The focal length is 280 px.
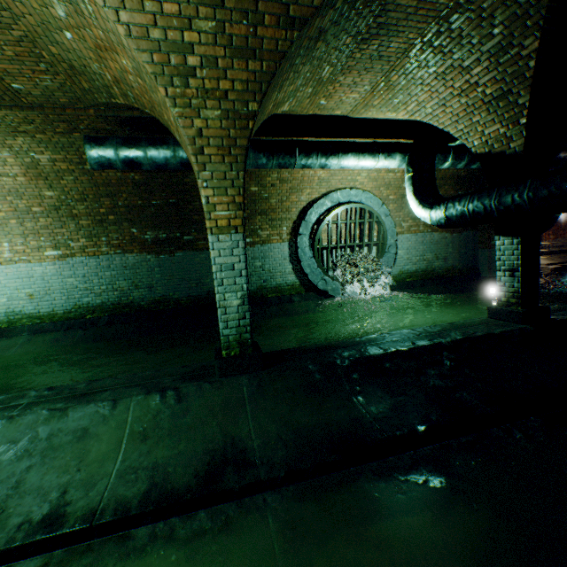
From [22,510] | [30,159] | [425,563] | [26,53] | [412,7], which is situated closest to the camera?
[425,563]

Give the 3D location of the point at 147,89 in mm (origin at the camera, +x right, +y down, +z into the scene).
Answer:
(-1638, -2331, 3414)

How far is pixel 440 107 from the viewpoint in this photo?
5027 millimetres

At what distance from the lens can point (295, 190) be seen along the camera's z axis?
8.44 m

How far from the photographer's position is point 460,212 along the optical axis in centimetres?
521

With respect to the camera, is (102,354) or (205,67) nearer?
(205,67)

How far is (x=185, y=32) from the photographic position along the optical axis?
8.94ft

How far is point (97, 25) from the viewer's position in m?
2.84

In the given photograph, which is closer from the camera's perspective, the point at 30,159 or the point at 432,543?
the point at 432,543

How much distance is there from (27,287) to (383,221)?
1011 centimetres

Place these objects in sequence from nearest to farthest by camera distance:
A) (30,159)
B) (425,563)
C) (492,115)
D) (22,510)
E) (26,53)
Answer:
(425,563)
(22,510)
(26,53)
(492,115)
(30,159)

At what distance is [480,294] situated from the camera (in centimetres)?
947

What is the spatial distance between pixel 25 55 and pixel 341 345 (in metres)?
5.93

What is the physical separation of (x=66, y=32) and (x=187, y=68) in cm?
166

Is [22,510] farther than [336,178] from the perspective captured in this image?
No

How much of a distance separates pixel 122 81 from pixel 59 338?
6376 mm

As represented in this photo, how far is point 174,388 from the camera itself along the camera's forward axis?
11.1 feet

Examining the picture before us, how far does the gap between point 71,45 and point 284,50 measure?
2.69 metres

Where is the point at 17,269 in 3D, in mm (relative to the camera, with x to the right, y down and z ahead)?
(-6775, -349, 7215)

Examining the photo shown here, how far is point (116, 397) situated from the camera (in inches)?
129

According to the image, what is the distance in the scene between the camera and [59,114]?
500cm

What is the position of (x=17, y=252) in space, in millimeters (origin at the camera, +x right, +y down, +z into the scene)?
(-6735, -773, 7172)

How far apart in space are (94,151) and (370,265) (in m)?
7.85
